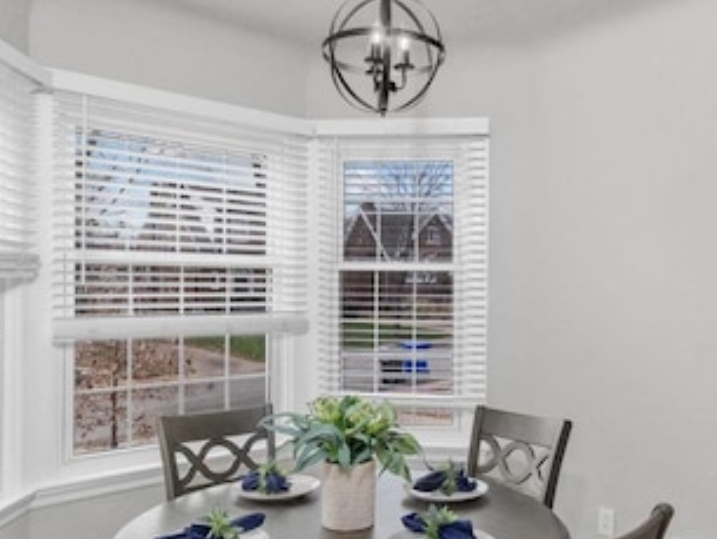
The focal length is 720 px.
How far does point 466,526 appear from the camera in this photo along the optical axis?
1809 millimetres

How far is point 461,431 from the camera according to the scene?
3.80 meters

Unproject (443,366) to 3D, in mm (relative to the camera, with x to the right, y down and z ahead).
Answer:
(473, 525, 3855)

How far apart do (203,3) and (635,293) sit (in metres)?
2.36

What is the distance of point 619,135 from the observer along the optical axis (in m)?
3.28

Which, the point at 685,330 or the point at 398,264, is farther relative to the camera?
the point at 398,264

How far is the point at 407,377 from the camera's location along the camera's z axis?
12.7 ft

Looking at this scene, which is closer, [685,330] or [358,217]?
[685,330]

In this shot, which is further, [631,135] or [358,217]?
[358,217]

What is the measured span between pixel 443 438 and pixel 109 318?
68.1 inches

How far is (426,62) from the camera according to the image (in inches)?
132

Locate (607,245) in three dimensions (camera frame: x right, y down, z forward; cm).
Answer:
(120, -11, 332)

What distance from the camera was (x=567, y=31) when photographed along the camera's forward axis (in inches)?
136

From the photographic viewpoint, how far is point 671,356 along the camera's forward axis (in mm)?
3046

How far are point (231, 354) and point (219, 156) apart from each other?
3.22 feet

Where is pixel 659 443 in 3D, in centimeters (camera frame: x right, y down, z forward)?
(137, 79, 308)

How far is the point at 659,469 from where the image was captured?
308 centimetres

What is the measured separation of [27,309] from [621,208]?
261 centimetres

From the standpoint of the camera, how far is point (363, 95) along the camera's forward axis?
3.91 m

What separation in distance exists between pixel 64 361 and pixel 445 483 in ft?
5.92

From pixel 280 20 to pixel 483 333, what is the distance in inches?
72.9
